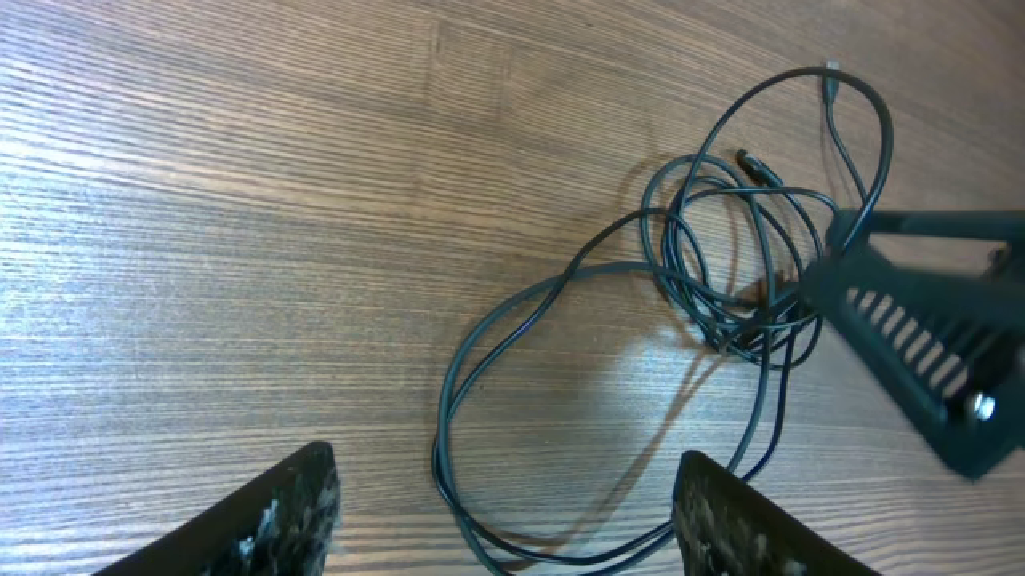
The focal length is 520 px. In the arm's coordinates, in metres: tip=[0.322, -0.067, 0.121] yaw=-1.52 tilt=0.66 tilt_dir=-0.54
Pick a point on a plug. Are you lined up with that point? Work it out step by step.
Plug: at (830, 85)
Where the gripper would land if lowered vertically: (382, 389)
Gap right in the picture ~ 0.295 m
Gap up in the picture ~ 0.194 m
Picture right, in the arm's axes = (cos(yaw), sin(yaw)) = (cos(-1.52), sin(-1.52)) = (0.051, -0.999)
Picture up, in the arm's axes = (-sin(yaw), cos(yaw)) = (0.999, 0.051)
Move = gap right * picture right + gap up * picture up = 0.295 * (0.051, -0.999) + 0.194 * (0.999, 0.051) = (0.209, -0.285) m
New position = tip + move = (0.322, -0.067) + (0.209, -0.285) = (0.531, -0.352) m
Length of the move = sqrt(0.209**2 + (-0.285)**2) = 0.353 m
Lined up (within 0.02 m)? 0.353 >= 0.02, so no
